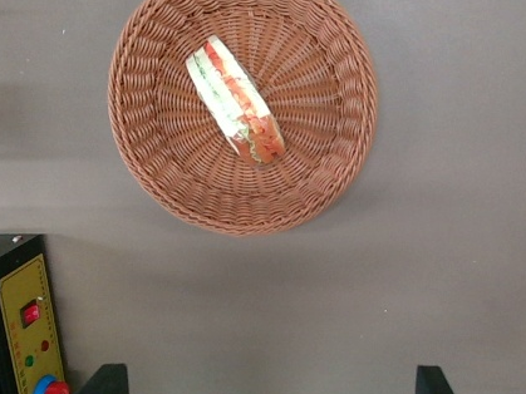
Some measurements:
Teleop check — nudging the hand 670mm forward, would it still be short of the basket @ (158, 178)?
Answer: no
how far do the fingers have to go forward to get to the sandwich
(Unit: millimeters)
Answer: 338mm
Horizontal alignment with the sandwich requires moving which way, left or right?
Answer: left
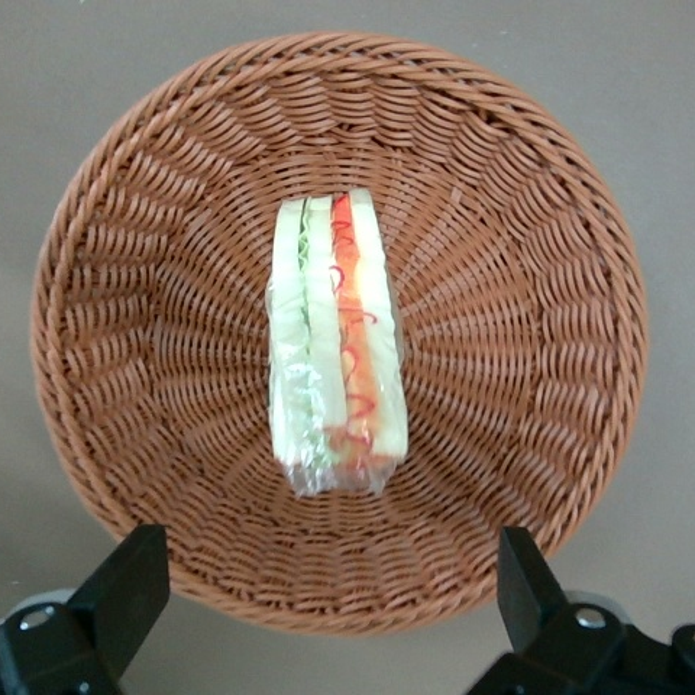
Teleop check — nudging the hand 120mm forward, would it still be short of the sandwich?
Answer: no
